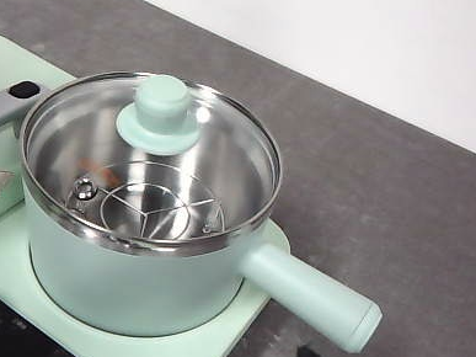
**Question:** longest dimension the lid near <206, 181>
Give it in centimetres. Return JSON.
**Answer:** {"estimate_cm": 15.2}

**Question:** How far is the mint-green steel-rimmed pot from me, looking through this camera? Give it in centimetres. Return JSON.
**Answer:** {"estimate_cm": 38.7}

